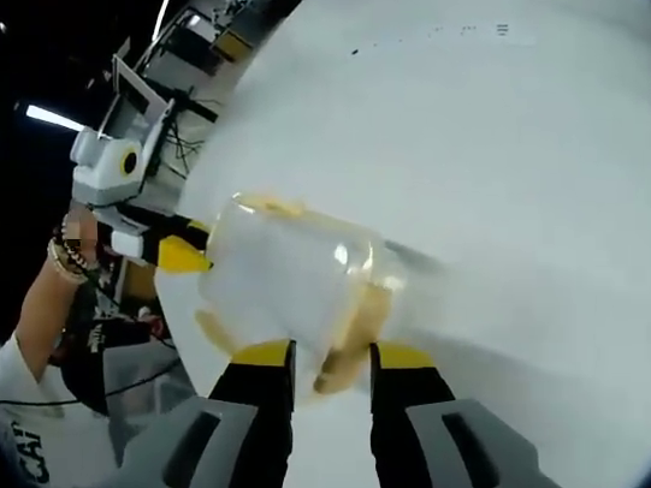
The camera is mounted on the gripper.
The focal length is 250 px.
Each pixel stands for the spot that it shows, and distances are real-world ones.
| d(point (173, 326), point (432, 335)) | 50 cm |
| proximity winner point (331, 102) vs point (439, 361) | Point (439, 361) |
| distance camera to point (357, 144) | 24 cm |
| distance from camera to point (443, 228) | 17 cm |
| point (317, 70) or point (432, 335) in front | Point (432, 335) |
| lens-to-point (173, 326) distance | 45 cm |
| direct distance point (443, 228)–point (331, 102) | 22 cm |
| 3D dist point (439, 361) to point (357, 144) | 21 cm |
